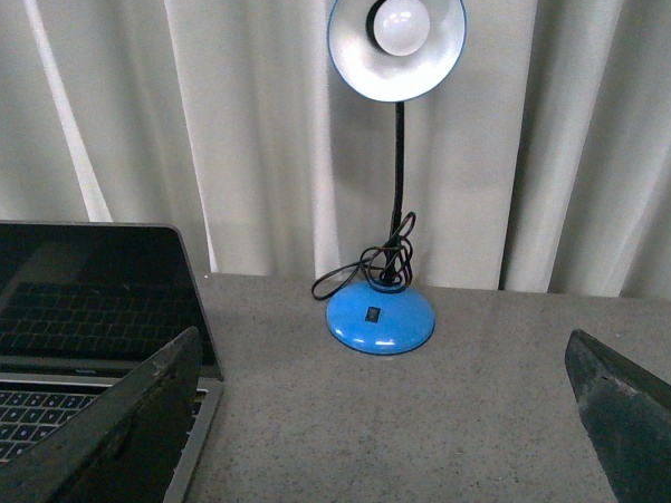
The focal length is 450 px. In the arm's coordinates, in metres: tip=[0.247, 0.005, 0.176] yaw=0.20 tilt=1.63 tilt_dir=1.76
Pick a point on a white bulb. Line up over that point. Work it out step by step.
White bulb: at (401, 26)
Spot straight below the gripper: below the image
Gap right in the image ≈ 0.046 m
Gap up in the image ≈ 0.333 m
Image right, in the arm's axes = (cos(yaw), sin(yaw)) = (cos(0.20), sin(0.20)) = (0.980, 0.199)
Image up, in the arm's axes = (-sin(yaw), cos(yaw)) = (-0.199, 0.980)
Move = gap right × image right + gap up × image up = 0.046 × (0.980, 0.199) + 0.333 × (-0.199, 0.980) = (-0.021, 0.335) m
Target = tip + move = (0.247, 0.005) + (-0.021, 0.335) = (0.226, 0.340) m
Length of the move = √((-0.021)² + 0.335²) = 0.336 m
Lined up already (within 0.02 m)? 0.336 ≥ 0.02, so no
